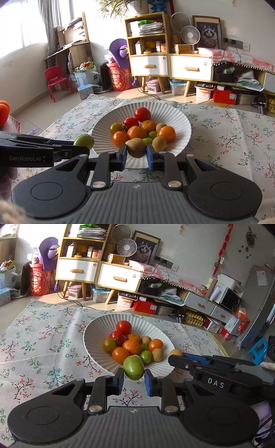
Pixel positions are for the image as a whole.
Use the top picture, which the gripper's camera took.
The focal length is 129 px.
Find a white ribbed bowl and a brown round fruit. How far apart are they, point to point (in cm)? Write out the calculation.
White ribbed bowl: pixel (182, 124), depth ≈ 25.9 cm
Brown round fruit: pixel (136, 147), depth ≈ 14.1 cm
Offset across the image ≈ 9.9 cm
Depth offset = 25.9 - 14.1 = 11.8 cm
Distance = √(offset across the image² + depth offset²) = √(9.9² + 11.8²) = 15.4 cm
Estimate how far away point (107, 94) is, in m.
1.459
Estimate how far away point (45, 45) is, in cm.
169.1
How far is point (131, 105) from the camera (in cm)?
34.6
